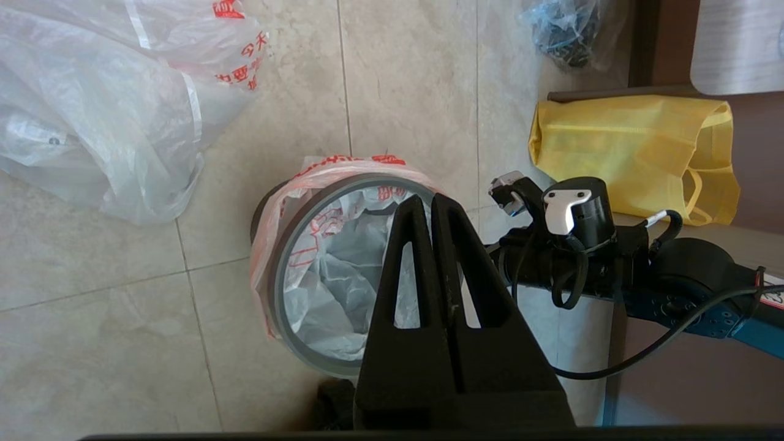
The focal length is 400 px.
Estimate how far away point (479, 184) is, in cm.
89.3
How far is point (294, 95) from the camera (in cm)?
67.7
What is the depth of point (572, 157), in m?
0.86
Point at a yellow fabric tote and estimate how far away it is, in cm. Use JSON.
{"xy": [649, 141], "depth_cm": 72.2}
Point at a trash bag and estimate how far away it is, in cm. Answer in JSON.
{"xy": [129, 81], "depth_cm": 46.2}
